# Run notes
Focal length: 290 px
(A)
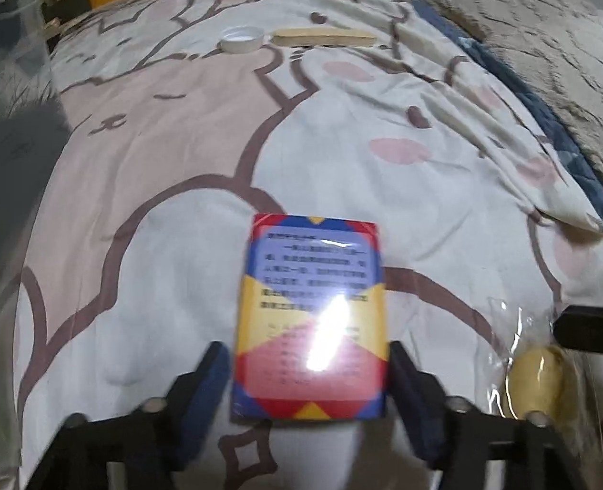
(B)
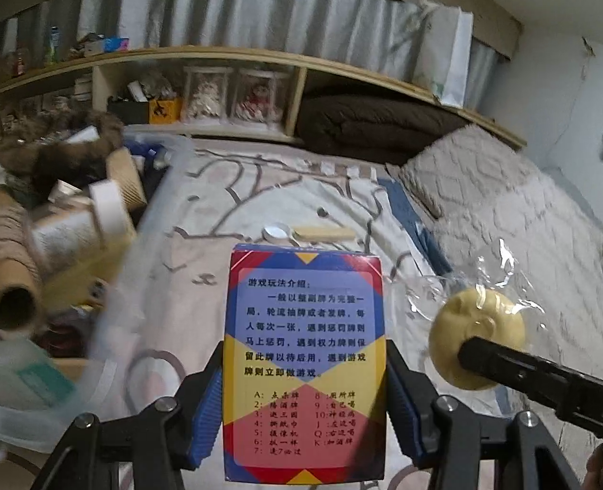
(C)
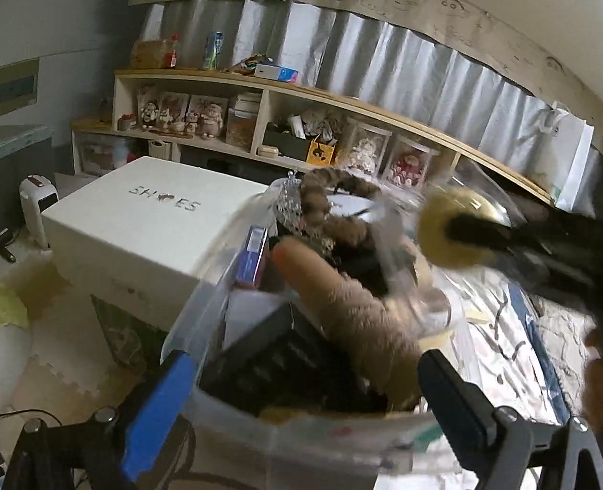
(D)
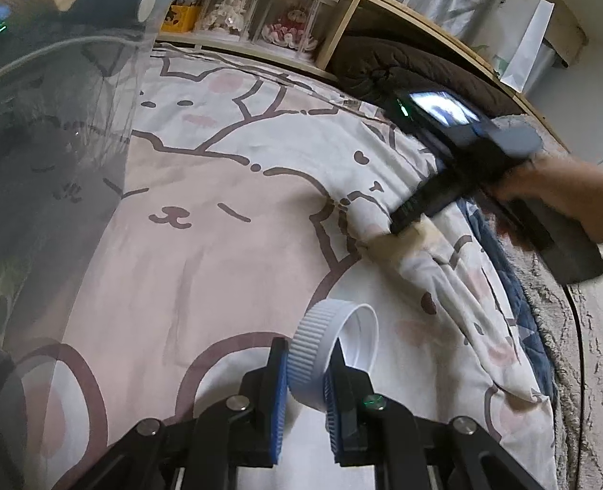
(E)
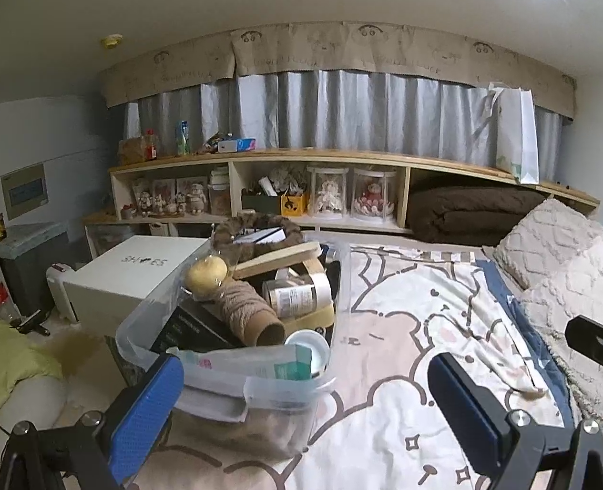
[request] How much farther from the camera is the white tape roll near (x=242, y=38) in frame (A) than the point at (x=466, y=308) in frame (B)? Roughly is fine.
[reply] 135 mm
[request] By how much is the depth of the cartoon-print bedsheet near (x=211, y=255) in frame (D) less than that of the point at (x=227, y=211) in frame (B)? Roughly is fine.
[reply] 346 mm
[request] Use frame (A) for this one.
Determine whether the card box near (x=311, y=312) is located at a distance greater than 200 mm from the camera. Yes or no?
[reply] No
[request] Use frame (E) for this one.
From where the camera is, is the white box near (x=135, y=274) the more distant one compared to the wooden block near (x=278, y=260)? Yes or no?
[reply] Yes
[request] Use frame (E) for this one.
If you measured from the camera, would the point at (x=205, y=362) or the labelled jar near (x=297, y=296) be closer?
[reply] The point at (x=205, y=362)
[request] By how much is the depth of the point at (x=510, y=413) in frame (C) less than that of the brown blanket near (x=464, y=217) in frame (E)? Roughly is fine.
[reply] 891 mm
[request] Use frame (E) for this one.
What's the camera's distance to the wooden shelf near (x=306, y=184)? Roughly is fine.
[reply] 1230 mm
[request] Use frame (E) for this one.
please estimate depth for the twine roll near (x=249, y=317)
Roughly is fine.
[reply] 300 mm
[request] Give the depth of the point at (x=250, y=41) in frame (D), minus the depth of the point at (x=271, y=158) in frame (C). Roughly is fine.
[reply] -341 mm
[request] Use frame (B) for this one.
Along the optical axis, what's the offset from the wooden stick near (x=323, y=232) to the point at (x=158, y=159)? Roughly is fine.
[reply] -277 mm
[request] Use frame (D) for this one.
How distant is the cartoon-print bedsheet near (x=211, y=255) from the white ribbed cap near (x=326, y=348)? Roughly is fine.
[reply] 146 mm
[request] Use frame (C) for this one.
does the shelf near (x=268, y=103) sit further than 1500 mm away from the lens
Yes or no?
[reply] No
